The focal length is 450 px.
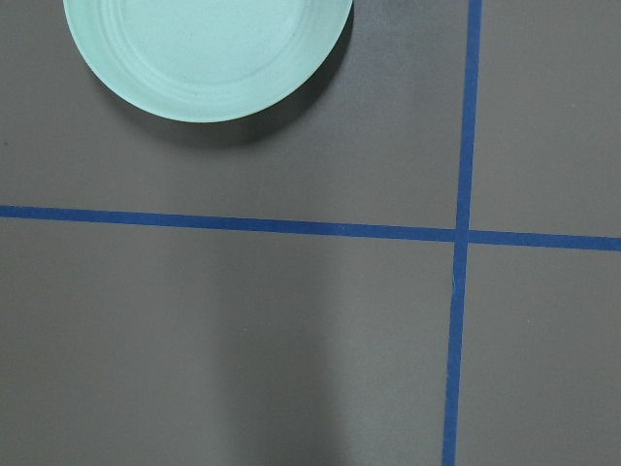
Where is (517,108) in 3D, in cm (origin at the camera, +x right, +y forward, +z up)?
(16.1, 34.8, 9.6)

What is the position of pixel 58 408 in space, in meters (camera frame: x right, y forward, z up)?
(-0.215, 0.381, -0.151)

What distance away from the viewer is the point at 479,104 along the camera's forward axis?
35.0 cm

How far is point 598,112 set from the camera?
0.343 m

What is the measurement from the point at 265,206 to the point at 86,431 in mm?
245

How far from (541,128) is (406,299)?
169mm

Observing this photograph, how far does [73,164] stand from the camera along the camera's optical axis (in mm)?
377

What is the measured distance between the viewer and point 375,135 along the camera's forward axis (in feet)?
1.169

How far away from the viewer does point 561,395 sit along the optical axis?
0.348 meters

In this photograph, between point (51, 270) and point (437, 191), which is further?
point (51, 270)

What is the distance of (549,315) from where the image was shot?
34.8 centimetres

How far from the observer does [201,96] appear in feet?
1.166

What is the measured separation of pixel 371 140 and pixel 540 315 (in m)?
0.191

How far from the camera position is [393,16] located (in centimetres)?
35.4

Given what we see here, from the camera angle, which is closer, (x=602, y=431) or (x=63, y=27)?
(x=602, y=431)

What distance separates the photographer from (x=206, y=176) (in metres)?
0.368

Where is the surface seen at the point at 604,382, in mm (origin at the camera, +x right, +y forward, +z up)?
(228, 346, -118)

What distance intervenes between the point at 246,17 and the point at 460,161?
205 mm

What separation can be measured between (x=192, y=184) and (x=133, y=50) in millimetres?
117

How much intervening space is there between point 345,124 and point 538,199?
161mm
